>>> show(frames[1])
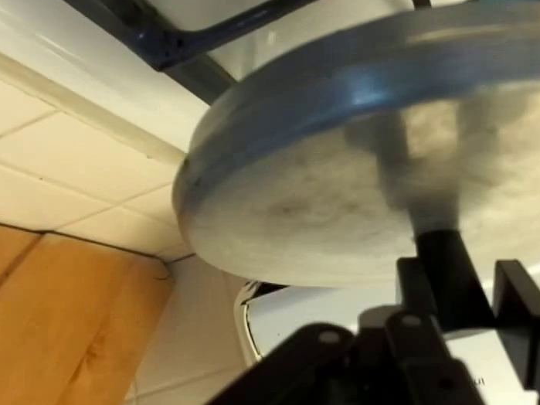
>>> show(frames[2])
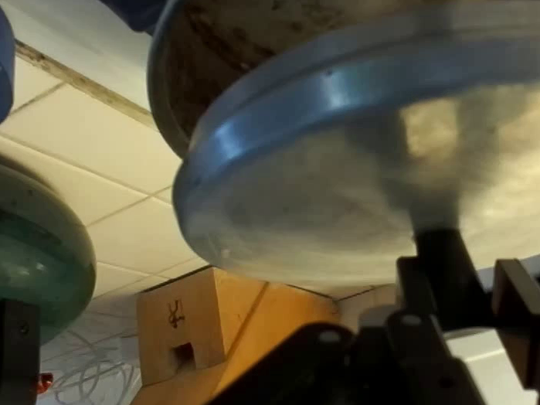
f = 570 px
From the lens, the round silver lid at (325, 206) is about 0.150 meters away.
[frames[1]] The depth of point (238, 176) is 0.135 meters.
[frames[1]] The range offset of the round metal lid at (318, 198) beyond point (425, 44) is 0.036 meters.
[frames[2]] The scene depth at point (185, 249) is 0.489 meters.
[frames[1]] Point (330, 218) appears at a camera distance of 0.158 meters.
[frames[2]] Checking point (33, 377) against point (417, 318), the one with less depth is point (417, 318).
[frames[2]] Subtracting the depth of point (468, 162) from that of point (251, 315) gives 0.381 meters.
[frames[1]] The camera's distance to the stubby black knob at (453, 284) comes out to 0.150 meters.
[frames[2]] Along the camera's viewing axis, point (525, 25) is 0.107 meters out.
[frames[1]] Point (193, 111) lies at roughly 0.357 meters from the camera.
